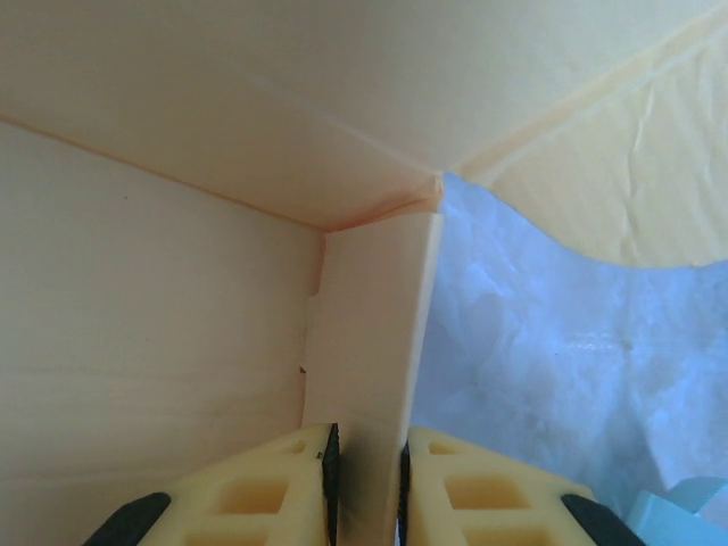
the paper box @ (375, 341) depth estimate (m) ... 0.090
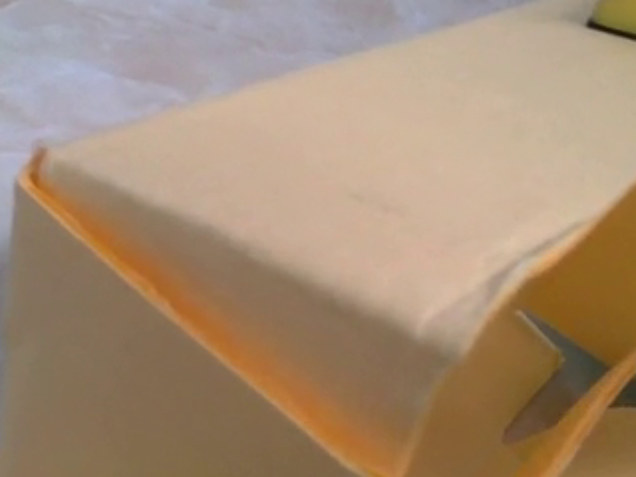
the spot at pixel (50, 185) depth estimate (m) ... 0.063
